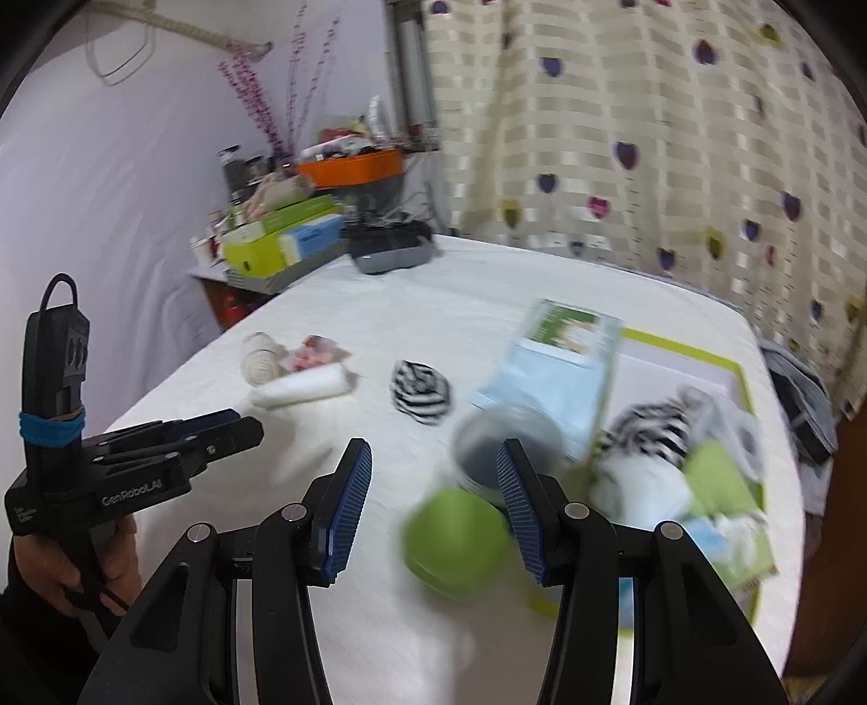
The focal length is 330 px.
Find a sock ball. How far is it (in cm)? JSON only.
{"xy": [419, 393], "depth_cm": 28.1}
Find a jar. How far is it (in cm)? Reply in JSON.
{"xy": [479, 448], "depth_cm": 19.3}
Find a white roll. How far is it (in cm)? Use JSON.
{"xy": [299, 389], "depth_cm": 30.6}
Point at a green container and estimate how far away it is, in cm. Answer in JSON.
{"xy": [454, 541], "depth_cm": 14.6}
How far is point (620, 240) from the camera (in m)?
0.63
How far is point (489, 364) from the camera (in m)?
0.34
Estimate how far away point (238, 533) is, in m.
0.07
